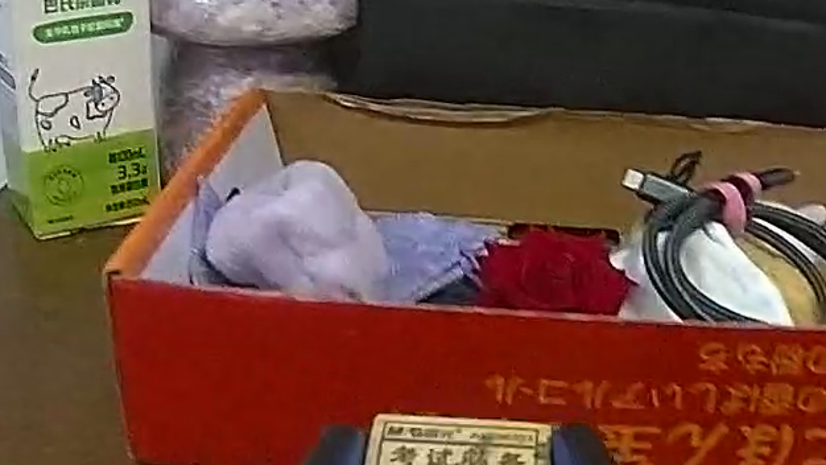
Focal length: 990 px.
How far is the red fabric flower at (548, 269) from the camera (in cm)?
36.2
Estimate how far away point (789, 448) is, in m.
0.298
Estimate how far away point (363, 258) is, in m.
0.331
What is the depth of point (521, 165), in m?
0.498
